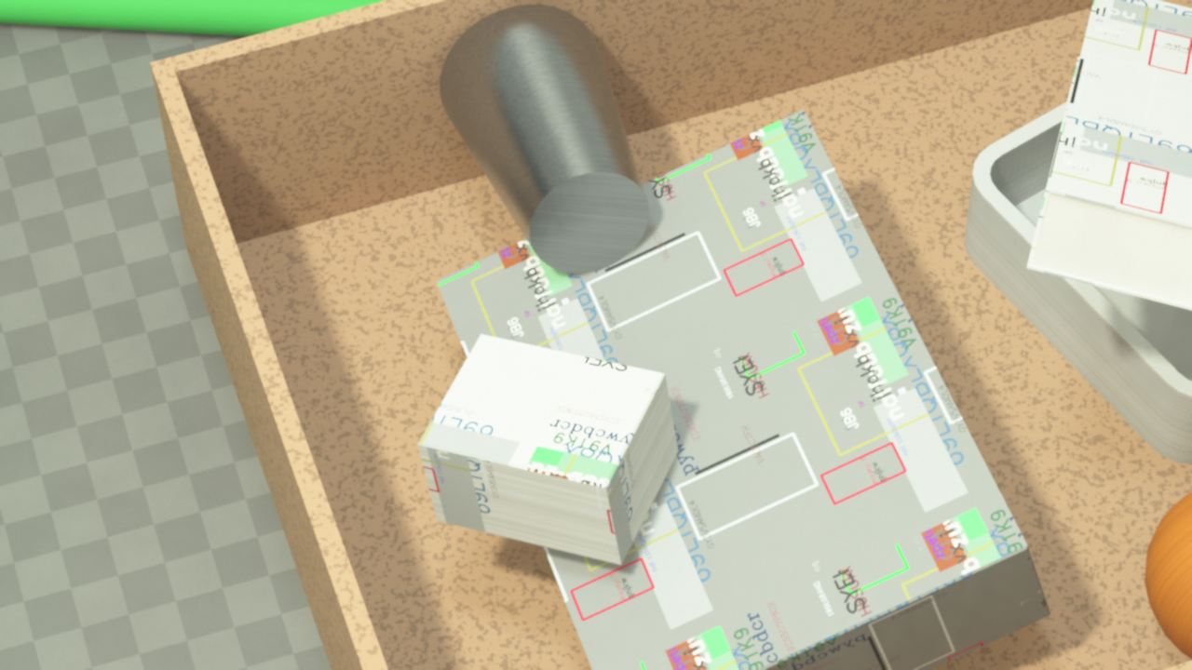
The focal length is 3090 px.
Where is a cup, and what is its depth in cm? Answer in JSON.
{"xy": [548, 134], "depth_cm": 121.8}
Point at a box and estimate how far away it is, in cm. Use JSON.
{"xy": [776, 433], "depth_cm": 117.2}
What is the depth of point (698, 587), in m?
1.15
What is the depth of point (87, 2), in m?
1.40
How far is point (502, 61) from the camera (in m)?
1.25
